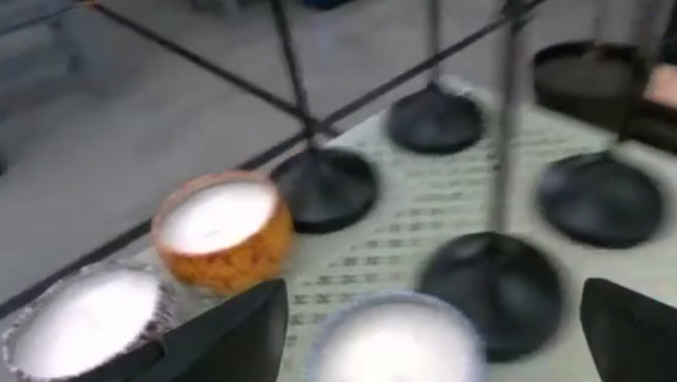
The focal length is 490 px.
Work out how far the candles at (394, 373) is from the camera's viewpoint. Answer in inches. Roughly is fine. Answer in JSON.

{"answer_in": 7}

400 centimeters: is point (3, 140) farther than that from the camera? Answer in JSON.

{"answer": false}

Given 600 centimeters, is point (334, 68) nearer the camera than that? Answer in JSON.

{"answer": true}

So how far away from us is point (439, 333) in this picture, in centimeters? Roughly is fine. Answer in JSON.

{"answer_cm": 18}

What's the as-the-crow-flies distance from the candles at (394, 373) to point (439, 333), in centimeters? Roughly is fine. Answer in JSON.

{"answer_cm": 2}

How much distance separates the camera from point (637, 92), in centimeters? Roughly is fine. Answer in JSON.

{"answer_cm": 44}

